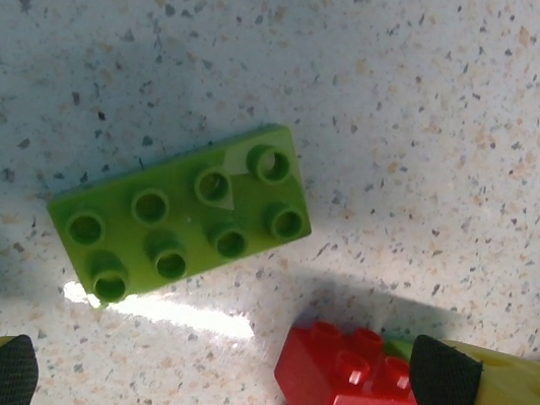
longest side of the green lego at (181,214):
2.5 inches.
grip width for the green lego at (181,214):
1.2 inches.
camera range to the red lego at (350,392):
4.1 inches.
